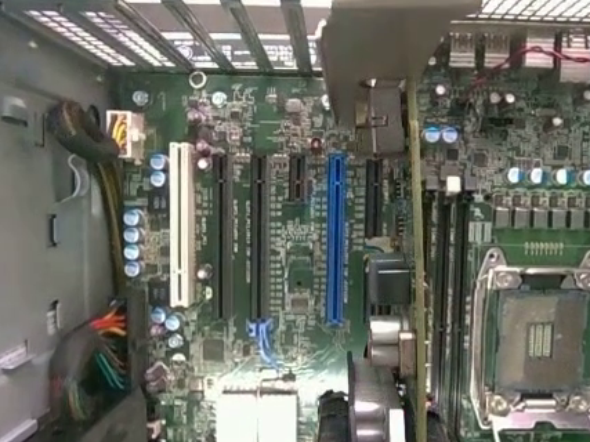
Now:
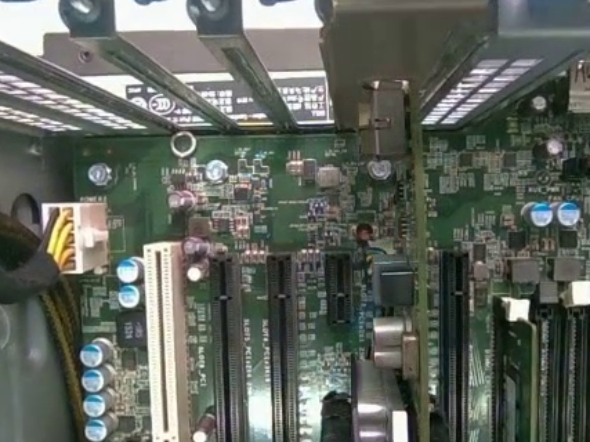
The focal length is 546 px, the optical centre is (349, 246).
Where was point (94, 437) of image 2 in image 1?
[130, 273]
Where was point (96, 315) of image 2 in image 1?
[133, 194]
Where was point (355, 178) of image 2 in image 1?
[311, 108]
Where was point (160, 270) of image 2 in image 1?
[180, 160]
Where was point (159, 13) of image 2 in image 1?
out of view
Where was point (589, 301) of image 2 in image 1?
[458, 189]
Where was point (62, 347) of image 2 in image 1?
[111, 212]
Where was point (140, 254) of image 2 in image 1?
[166, 152]
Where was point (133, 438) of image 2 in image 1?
[155, 278]
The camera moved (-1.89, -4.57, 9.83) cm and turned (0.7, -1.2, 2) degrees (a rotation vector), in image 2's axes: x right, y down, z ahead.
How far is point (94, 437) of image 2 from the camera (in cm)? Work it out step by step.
Match in image 1: (130, 273)
Lens distortion: small
With the camera's turn undone = (130, 273) rotated by (-0.7, 1.2, -2) degrees = (144, 287)
Shift in y = 287 - 437 = -150 px
Pixels from centre = 287 - 246 = 41 px
Depth = (focal length × move down - pixels from centre × move ahead) / shift = (546 × (-4.57) - 41 × 9.83) / (-150) = (-2495.22 - 403.03) / (-150) = -2898.25 / (-150) = 19.3 cm
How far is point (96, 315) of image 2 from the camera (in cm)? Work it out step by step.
Match in image 1: (133, 194)
Lens distortion: small
With the camera's turn undone = (133, 194) rotated by (-0.7, 1.2, -2) degrees = (145, 208)
Shift in y = 208 - 315 = -107 px
Pixels from centre = 208 - 246 = -38 px
Depth = (focal length × move down - pixels from centre × move ahead) / shift = (546 × (-4.57) - (-38) × 9.83) / (-107) = (-2495.22 - (-373.54)) / (-107) = -2121.68 / (-107) = 19.8 cm
